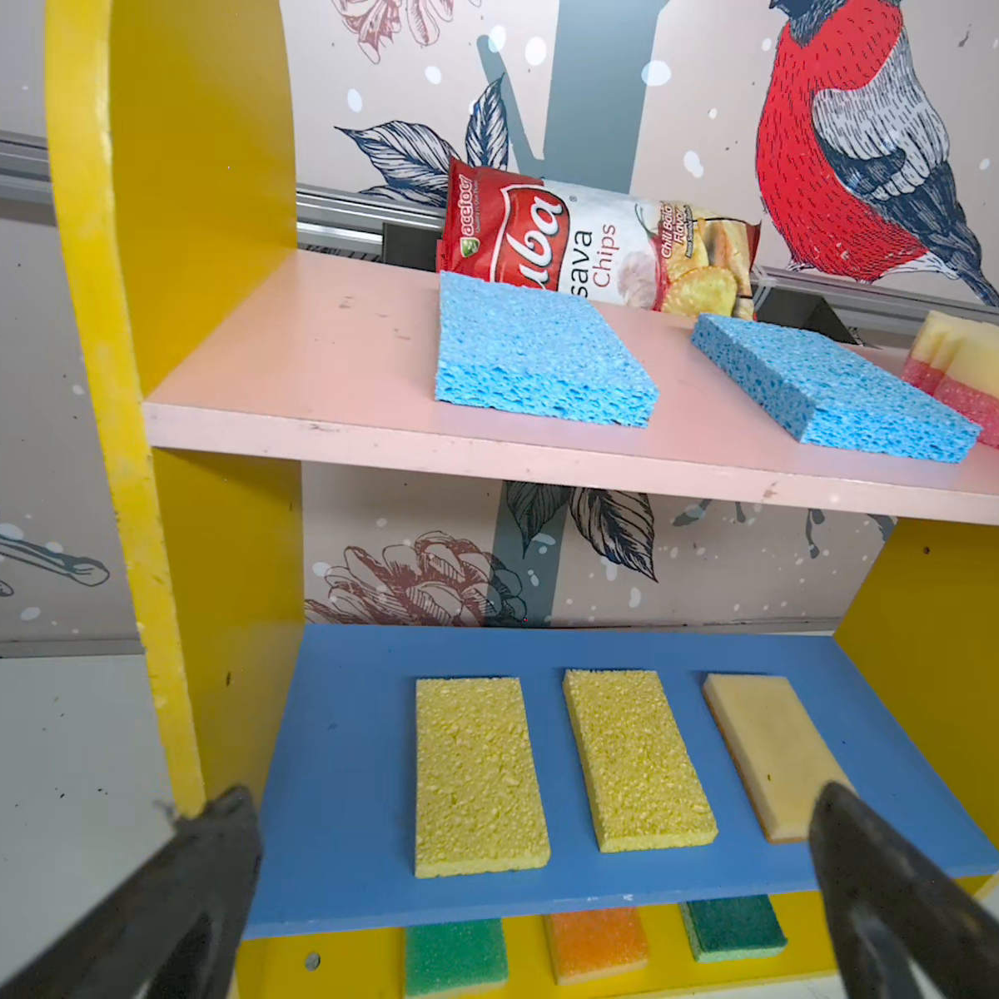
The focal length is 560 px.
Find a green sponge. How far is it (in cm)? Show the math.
Position in the image: (454, 951)
Edge pixels: (404, 964), (506, 954)
Size in pixels = sqrt((506 - 404)^2 + (964 - 954)^2) = 102 px
Physical size: about 6.9 cm
Distance = focal length * physical size / size in pixels = 560 * 6.9 / 102 = 37.9 cm
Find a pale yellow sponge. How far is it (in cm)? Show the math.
Position in the image: (481, 817)
Edge pixels: (482, 678), (482, 872)
Size in pixels = 872 - 678 = 194 px
Physical size: about 11.8 cm
Distance = focal length * physical size / size in pixels = 560 * 11.8 / 194 = 34.1 cm
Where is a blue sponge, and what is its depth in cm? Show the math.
Position in the image: (531, 351)
Edge pixels: (440, 336), (640, 365)
Size in pixels = sqrt((640 - 440)^2 + (365 - 336)^2) = 202 px
Physical size: about 7.5 cm
Distance = focal length * physical size / size in pixels = 560 * 7.5 / 202 = 20.8 cm
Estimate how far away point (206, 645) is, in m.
0.215
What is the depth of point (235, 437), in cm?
15.6
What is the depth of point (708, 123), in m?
0.496
